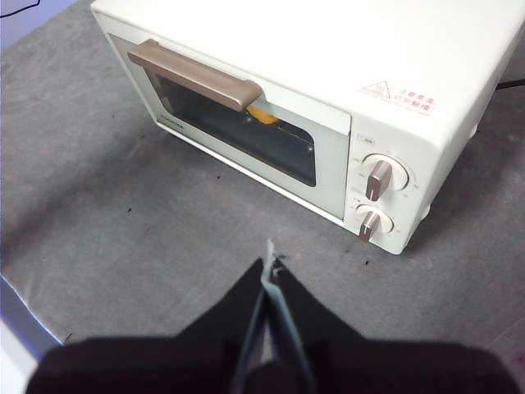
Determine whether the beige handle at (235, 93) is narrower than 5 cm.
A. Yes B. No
A.

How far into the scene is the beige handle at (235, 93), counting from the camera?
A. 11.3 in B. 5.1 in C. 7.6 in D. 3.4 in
A.

